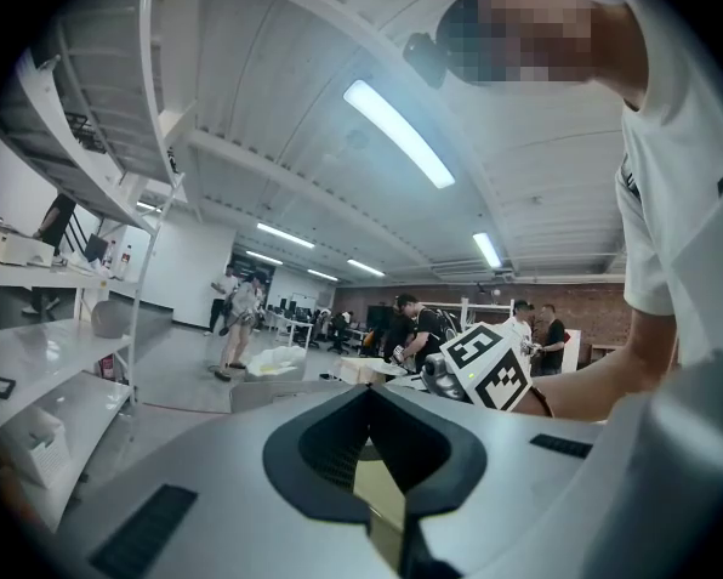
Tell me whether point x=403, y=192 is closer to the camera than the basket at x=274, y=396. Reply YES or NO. NO
